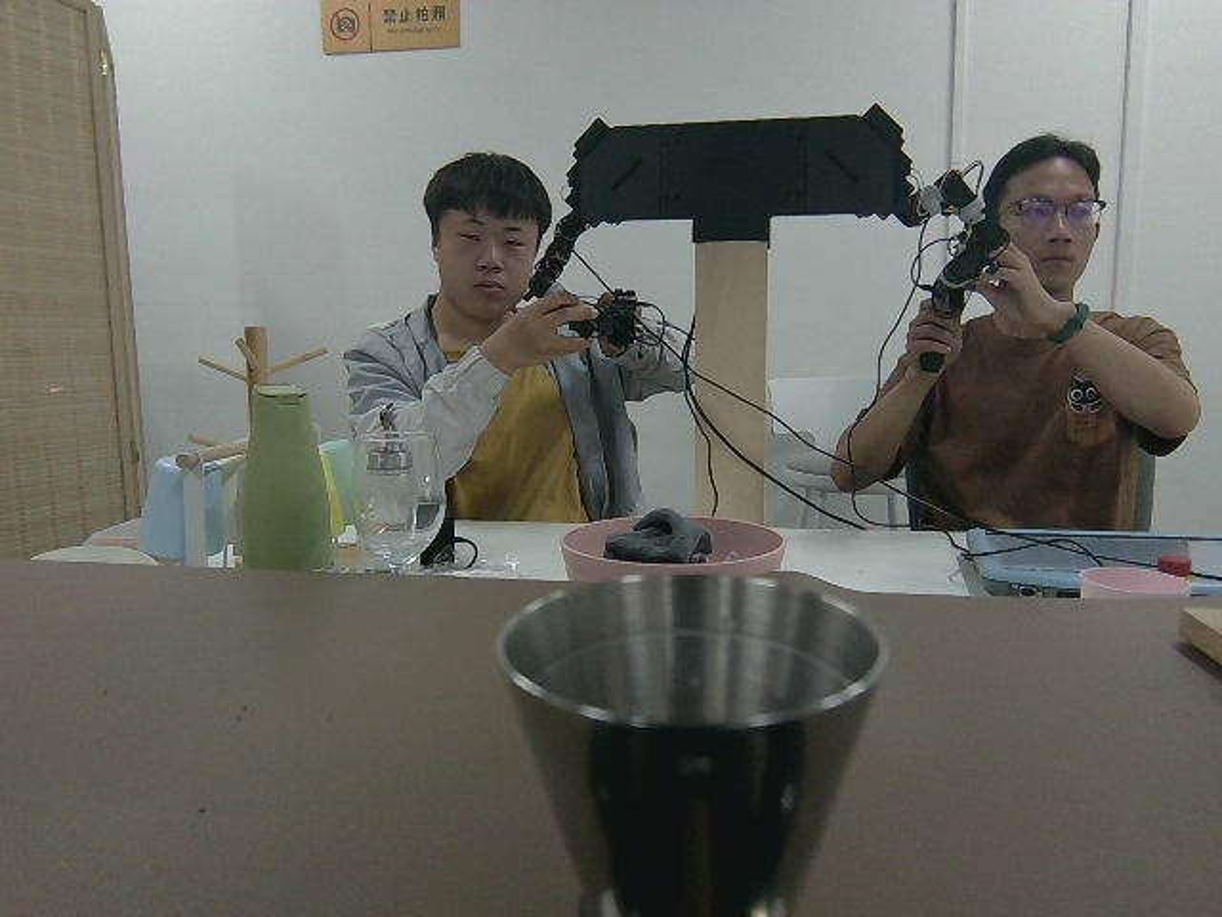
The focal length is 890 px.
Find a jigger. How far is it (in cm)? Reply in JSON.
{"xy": [694, 763], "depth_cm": 21.3}
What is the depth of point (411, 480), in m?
0.740
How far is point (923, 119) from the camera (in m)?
2.319
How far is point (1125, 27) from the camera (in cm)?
221.0
